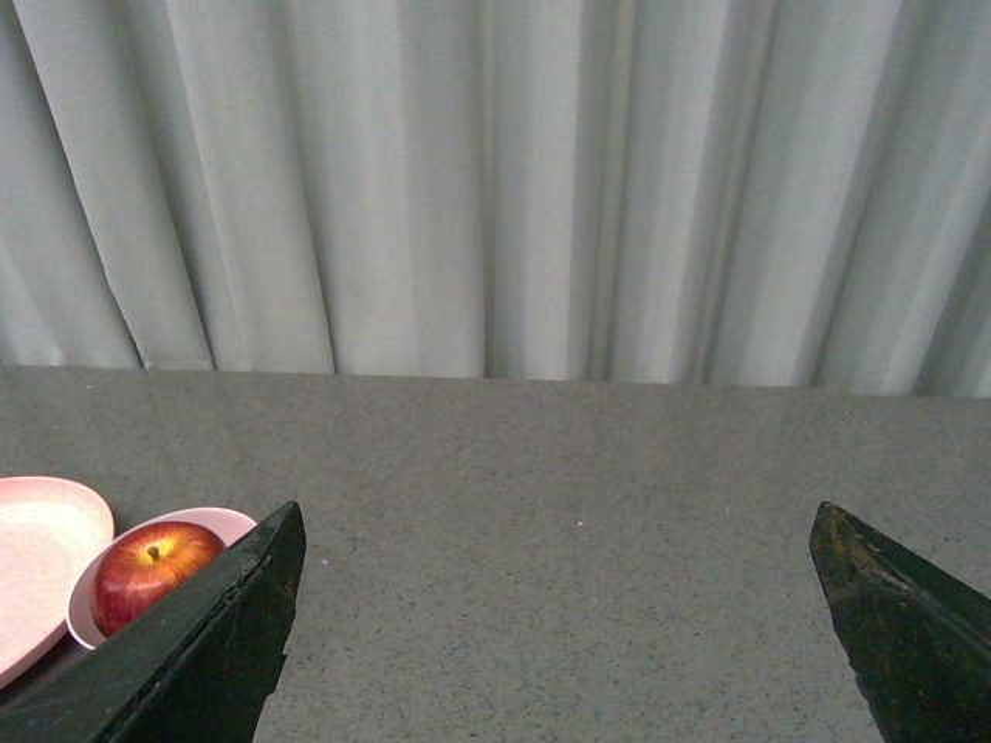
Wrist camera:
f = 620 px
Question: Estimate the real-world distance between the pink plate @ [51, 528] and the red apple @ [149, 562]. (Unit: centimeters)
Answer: 19.8 cm

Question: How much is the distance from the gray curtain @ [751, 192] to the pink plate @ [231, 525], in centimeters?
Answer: 58.2 cm

